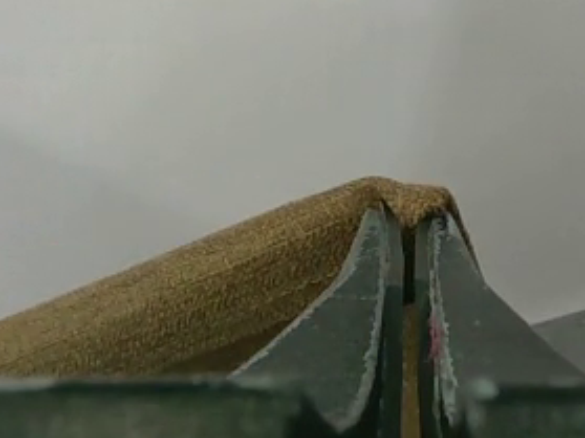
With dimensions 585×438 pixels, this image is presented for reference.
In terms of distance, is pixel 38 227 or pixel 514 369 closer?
pixel 514 369

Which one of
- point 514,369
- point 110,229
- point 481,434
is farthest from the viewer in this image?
point 110,229

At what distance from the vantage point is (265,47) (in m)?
0.815

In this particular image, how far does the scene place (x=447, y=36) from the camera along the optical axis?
0.776 meters

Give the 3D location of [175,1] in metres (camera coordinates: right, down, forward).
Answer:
(-0.113, -0.212, 0.802)

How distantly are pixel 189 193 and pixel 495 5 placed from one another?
1.291ft

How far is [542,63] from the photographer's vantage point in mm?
775

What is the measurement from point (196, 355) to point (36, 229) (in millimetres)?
864

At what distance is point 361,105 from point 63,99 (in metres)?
0.310

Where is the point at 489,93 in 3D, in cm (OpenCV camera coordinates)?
(19.8, -12.6, 80.3)

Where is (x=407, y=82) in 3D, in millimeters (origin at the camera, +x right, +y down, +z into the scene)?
(116, -137, 812)

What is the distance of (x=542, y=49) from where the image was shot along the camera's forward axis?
0.766m

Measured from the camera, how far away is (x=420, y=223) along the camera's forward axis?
5.47 inches

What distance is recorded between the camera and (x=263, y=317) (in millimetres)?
166

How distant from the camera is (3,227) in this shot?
998 mm

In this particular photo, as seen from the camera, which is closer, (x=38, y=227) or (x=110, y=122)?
(x=110, y=122)

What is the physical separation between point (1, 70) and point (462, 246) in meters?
0.836

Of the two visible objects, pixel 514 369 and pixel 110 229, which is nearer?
pixel 514 369

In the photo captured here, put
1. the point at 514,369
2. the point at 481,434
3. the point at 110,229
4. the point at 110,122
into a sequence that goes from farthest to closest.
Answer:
the point at 110,229 > the point at 110,122 > the point at 514,369 > the point at 481,434

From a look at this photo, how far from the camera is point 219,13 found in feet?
2.635

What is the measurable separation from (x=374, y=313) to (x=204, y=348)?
0.079 m

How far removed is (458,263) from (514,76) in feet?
2.352

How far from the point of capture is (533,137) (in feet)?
2.698
